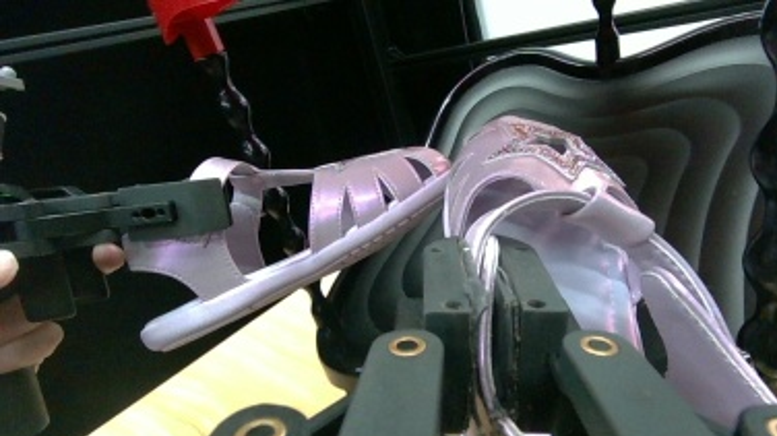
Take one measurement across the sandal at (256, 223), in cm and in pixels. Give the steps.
Physical size ≈ 13.8 cm
Endpoints: (157, 272), (413, 146)
Size in pixels = √((413 - 157)² + (272 - 146)²) = 285 px
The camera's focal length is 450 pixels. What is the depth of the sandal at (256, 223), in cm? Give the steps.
Depth = focal length · physical size / size in pixels = 450 · 13.8 / 285 = 21.8 cm
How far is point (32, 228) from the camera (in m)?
0.167
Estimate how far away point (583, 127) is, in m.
0.306
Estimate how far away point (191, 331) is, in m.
0.213
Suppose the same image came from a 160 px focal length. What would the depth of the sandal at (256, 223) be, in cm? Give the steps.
Depth = focal length · physical size / size in pixels = 160 · 13.8 / 285 = 7.7 cm
